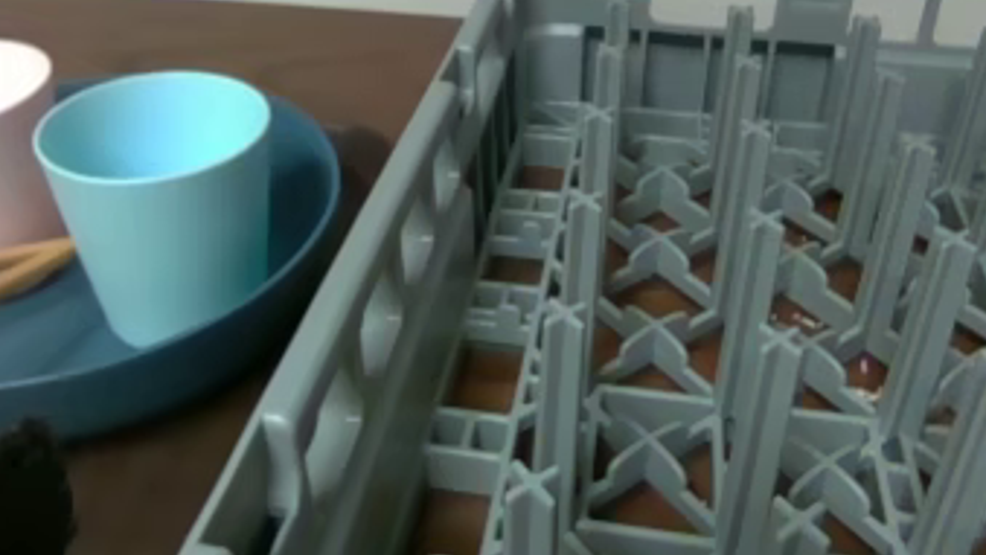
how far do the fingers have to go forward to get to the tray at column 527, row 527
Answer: approximately 6.8 centimeters
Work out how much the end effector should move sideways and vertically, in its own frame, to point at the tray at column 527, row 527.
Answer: 0.2 centimeters right; 7.5 centimeters down
